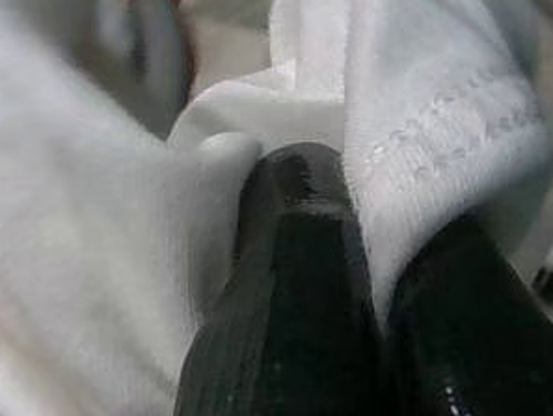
Could you estimate how far the white garment seen at (429, 71) is from the camera, in millimetres? A rough figure will do. 77
Point (94, 30) is how far from the camera, in millimetres? A rough figure will do. 292
Looking from the camera, how much further away is point (358, 8) than point (384, 208), in millimetres? A rough figure will do. 29
Can you estimate how far the white garment seen at (429, 71) is from point (464, 163), in millimetres? A rough figure will do. 14
What's the z-distance of point (330, 221) from the camera, in millimetres? A rough figure will do. 68
Can you tell how far point (410, 75) is from the camera, in millimetres? A rough figure will do. 78
